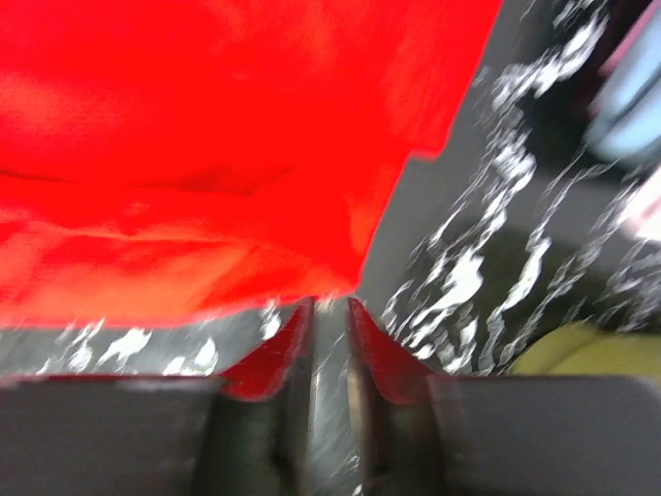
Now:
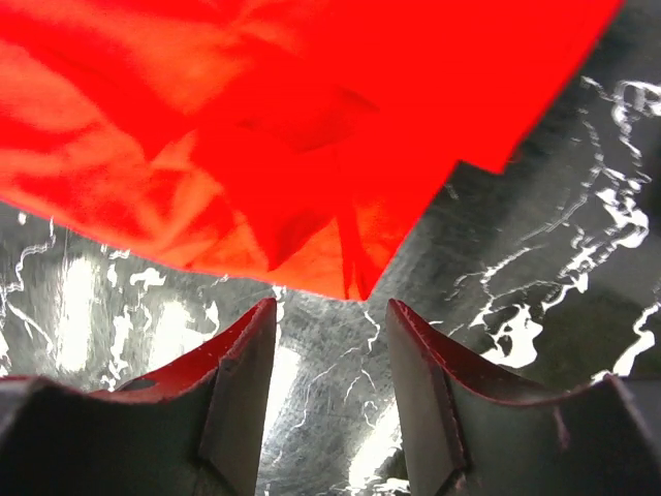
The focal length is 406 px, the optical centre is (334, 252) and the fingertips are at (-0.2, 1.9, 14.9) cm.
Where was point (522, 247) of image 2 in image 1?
[455, 210]
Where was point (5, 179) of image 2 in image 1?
out of view
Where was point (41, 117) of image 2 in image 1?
out of view
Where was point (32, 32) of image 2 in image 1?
out of view
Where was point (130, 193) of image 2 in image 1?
[102, 270]
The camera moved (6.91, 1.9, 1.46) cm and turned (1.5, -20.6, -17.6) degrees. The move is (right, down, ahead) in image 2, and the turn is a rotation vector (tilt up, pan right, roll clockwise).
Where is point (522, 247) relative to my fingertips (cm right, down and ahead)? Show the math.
In image 1: (455, 210)
Lens distortion: small
Without the rotation = (455, 210) rotated by (-1.5, 20.6, 17.6) degrees = (647, 285)
Shift in x = 647 − 522 = 125 px
Pixels from centre = 647 − 334 = 313 px
Depth = (focal length × move right − pixels from centre × move ahead) / shift = (406 × 6.91 − 313 × 1.46) / 125 = (2805.46 − 456.98) / 125 = 2348.48 / 125 = 18.8 cm
Right of the camera = (x − centre x) × depth / focal length = (522 − 334) × 18.8 / 406 = 8.7 cm
Down from the camera = (y − centre y) × depth / focal length = (247 − 252) × 18.8 / 406 = -0.2 cm
From the fingertips = (right, down, depth) − fingertips = (8.7, -0.2, 18.8) − (-0.2, 1.9, 14.9) = (8.9, -2.1, 3.9) cm
If I closed now, would that point be between the fingertips? no
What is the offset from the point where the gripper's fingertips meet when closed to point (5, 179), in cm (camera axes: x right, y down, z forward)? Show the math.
In image 1: out of view, so can't triangulate
Estimated depth ≈ 20.8 cm
Right of the camera ≈ -17.1 cm
Down from the camera ≈ -3.8 cm
From the fingertips = (right, down, depth) − fingertips = (-17.1, -3.8, 20.8) − (-0.2, 1.9, 14.9) = (-16.9, -5.7, 5.9) cm
If I closed now, would that point be between the fingertips? no
